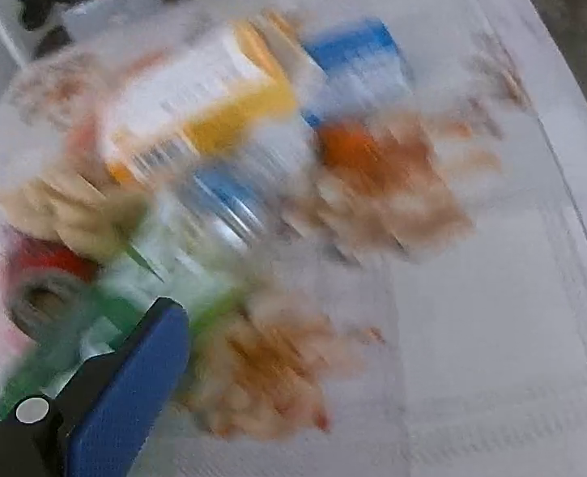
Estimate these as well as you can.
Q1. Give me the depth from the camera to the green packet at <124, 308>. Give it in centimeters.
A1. About 20.6 centimeters.

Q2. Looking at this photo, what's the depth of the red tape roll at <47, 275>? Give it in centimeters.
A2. About 24.7 centimeters.

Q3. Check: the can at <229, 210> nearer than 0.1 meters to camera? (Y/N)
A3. N.

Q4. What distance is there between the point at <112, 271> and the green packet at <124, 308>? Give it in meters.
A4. About 0.017 meters.

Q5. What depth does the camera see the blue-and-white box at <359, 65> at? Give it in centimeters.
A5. About 29.5 centimeters.

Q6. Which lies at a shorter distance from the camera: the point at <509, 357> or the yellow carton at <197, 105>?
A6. The point at <509, 357>.

